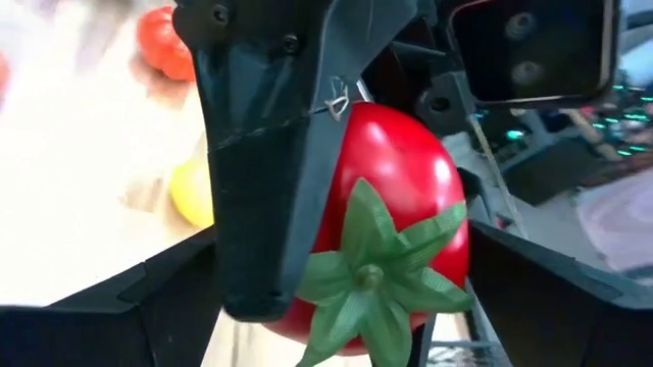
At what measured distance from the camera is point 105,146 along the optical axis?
0.987 ft

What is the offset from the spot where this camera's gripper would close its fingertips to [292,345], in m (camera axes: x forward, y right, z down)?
(0.210, -0.043, 0.138)

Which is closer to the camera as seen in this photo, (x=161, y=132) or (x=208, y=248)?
(x=208, y=248)

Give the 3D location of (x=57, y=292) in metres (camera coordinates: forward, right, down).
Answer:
(0.233, -0.190, 0.078)

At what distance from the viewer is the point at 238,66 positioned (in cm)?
7.8

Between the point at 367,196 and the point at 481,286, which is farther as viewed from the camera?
the point at 481,286

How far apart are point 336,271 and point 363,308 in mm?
10

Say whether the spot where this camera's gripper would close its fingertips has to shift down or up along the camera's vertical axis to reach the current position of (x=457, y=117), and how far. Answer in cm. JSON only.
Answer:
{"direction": "up", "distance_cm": 4.1}

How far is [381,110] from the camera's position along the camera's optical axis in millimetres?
83

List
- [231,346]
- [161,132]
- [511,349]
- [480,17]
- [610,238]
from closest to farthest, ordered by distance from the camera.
[511,349] → [480,17] → [231,346] → [161,132] → [610,238]

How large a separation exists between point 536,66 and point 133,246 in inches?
11.77

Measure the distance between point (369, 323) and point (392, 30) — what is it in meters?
0.07

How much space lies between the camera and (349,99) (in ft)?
0.23

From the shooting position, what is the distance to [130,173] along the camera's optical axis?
11.92 inches

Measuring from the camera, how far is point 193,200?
29.0 cm

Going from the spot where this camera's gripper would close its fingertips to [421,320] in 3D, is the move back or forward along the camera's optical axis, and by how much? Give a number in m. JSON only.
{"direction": "back", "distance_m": 0.028}

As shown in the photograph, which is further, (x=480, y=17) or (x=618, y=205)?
(x=618, y=205)

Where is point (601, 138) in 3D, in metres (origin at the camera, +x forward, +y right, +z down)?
(2.830, 2.367, -0.376)

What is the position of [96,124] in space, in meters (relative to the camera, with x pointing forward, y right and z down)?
(0.305, -0.211, -0.053)

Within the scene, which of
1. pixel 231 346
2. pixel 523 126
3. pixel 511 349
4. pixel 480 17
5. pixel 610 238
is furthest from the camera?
pixel 610 238

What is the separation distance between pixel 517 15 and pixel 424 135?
6.0 centimetres

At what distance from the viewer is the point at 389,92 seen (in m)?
0.12

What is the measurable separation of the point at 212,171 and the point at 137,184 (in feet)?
0.91

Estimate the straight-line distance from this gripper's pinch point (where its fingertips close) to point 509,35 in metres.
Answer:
0.09

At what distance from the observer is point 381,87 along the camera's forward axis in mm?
118

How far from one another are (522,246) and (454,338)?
17.94 inches

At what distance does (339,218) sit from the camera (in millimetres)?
72
